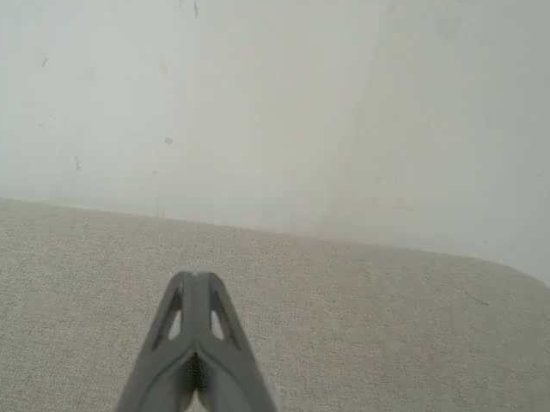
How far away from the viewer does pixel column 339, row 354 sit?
12 in

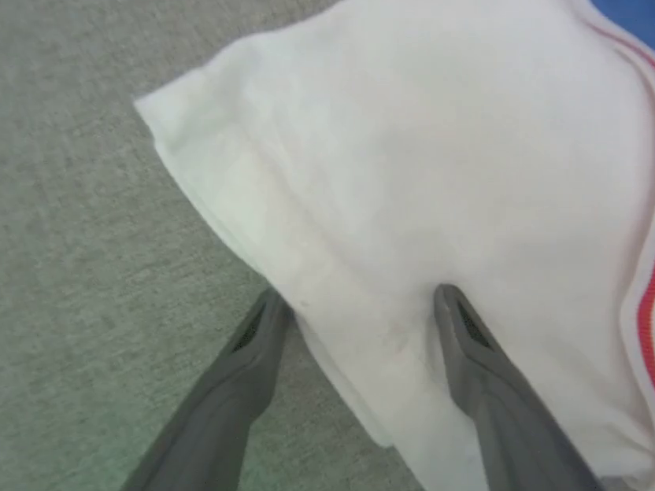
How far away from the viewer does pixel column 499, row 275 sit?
4 in

